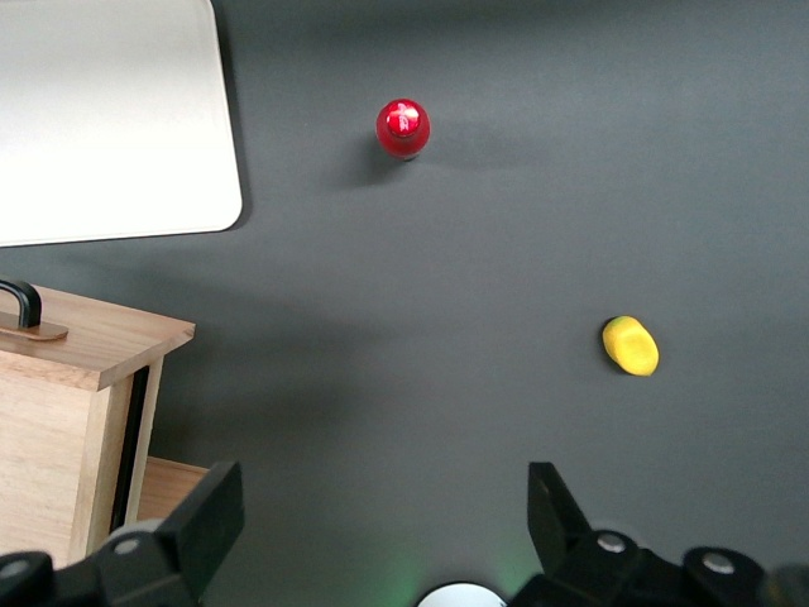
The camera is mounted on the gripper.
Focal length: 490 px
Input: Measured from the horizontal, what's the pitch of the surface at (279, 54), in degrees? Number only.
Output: 0
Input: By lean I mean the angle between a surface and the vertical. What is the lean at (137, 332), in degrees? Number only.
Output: 1
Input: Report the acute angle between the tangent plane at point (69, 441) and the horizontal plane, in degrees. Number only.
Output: 2
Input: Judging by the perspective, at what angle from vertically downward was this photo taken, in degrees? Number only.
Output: 13
